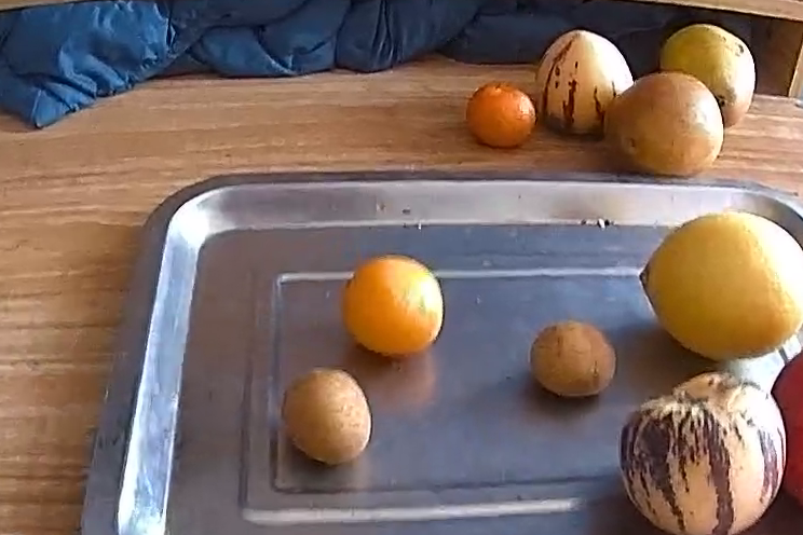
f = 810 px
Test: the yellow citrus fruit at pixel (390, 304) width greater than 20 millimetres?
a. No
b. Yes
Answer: b
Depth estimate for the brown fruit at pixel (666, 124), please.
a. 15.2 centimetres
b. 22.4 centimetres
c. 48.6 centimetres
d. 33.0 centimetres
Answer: d
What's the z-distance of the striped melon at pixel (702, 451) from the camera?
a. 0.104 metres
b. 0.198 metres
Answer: b
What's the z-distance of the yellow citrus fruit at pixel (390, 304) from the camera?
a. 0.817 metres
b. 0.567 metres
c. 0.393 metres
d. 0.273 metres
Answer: d
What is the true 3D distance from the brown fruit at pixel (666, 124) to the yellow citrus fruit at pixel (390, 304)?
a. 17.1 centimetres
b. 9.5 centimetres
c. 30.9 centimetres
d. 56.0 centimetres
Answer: a
